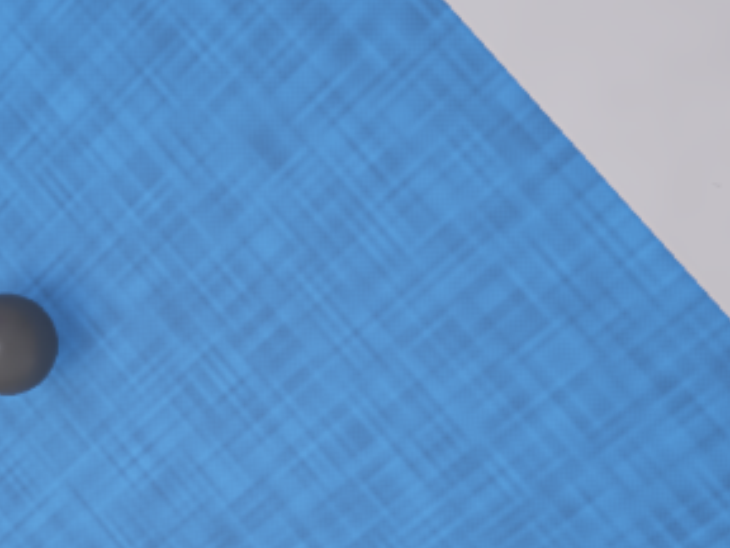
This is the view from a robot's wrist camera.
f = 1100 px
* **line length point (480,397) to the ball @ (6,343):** 18.7 cm
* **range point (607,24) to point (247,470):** 21.8 cm
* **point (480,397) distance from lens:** 43.4 cm
